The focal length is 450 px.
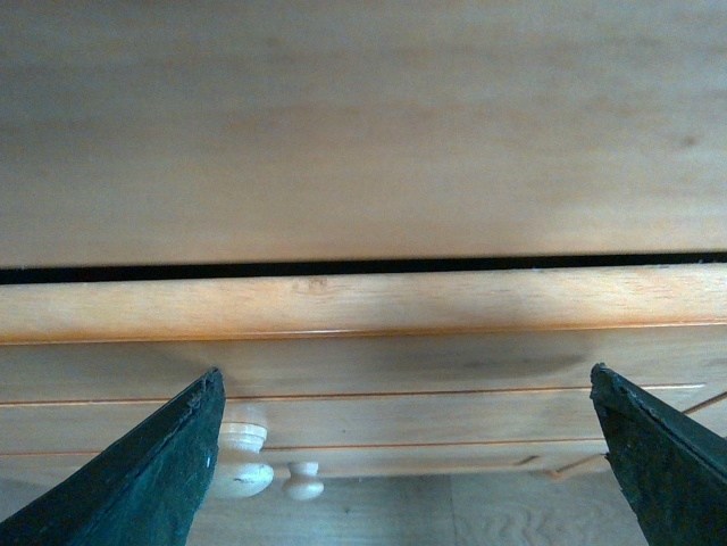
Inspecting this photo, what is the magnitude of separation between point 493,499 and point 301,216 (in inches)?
17.63

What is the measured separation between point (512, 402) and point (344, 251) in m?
0.076

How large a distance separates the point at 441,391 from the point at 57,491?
3.13 inches

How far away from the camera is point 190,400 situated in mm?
81

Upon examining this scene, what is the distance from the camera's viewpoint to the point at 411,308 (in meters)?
0.078

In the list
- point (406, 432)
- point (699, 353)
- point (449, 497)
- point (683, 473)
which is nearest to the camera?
point (683, 473)

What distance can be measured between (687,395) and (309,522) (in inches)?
15.55

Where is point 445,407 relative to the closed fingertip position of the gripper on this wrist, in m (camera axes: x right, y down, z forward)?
(0.015, 0.014, 0.027)

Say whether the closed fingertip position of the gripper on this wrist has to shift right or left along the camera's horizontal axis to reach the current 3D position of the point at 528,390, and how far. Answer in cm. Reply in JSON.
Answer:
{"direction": "right", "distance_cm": 3.3}

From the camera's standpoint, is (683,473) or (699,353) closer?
(683,473)

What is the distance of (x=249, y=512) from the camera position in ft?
1.423

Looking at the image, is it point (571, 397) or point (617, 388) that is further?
point (571, 397)

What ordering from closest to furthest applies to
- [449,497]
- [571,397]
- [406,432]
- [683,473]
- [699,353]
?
1. [683,473]
2. [699,353]
3. [571,397]
4. [406,432]
5. [449,497]

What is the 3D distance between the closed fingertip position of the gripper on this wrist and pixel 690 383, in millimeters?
71

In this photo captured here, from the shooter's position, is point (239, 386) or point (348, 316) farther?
point (239, 386)

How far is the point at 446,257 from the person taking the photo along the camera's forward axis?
7.6 centimetres

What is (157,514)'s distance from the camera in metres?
0.074

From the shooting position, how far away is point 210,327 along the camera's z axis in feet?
0.271

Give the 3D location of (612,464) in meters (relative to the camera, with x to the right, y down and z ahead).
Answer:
(0.050, 0.037, 0.090)

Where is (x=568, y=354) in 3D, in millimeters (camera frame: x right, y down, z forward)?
(42, 16, 94)

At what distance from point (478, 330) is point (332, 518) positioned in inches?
16.27

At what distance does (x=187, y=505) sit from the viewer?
0.084 metres

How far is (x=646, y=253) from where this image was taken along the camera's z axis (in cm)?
7.8

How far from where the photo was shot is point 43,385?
0.098 meters

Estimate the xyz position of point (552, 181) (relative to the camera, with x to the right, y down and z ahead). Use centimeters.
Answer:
(2.6, -1.3, 6.2)

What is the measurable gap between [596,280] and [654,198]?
0.018 m

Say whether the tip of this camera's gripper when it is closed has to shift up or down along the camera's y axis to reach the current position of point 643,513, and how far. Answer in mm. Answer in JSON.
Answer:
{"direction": "down", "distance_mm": 21}
